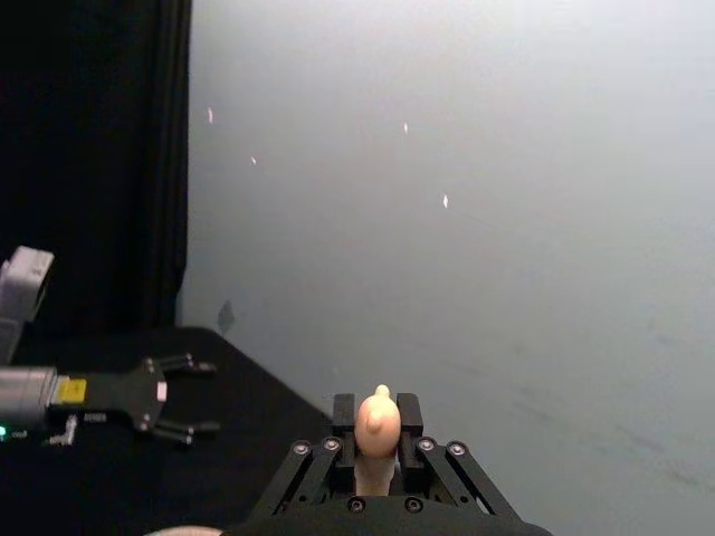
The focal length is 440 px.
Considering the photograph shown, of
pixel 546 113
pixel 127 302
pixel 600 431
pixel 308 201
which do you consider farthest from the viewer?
pixel 127 302

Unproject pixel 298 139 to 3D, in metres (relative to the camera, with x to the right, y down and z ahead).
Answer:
(-0.093, -0.212, 0.722)

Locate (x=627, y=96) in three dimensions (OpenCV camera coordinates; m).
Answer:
(0.243, -0.154, 0.389)

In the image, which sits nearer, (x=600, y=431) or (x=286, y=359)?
(x=600, y=431)

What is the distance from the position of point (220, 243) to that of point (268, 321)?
0.223 metres

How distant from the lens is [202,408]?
2.159 ft

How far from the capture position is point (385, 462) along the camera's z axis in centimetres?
14.7

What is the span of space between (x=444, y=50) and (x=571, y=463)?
47.7cm

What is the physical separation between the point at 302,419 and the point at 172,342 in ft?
1.178

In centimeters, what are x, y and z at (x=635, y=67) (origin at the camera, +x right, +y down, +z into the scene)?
(24.7, -17.7, 38.5)

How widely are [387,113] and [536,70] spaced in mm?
202

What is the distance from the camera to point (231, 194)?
0.879 m

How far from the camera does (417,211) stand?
0.559 m

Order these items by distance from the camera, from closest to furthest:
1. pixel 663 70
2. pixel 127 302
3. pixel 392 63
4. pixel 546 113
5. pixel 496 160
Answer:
pixel 663 70
pixel 546 113
pixel 496 160
pixel 392 63
pixel 127 302

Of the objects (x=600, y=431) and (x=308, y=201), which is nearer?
(x=600, y=431)

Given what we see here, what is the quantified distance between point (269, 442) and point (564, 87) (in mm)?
552

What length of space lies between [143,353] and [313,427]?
376mm

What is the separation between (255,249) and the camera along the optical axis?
827 millimetres

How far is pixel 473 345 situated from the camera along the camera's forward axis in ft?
1.668

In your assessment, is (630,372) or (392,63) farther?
(392,63)

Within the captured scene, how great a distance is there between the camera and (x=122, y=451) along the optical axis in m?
0.535

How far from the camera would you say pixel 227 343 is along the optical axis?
89.8 cm

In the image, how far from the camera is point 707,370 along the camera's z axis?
35.6 cm
